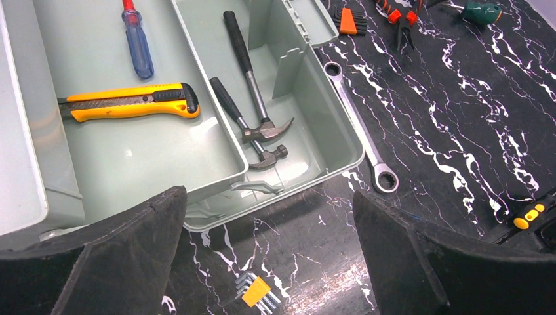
The distance from the camera to pixel (481, 48) exceeds that to pixel (308, 100) by 11.8 centimetres.
From the lens, pixel (400, 121) is about 45.7 centimetres away.
From the camera's viewpoint, the closer of pixel (283, 12) and pixel (515, 159) is pixel (283, 12).
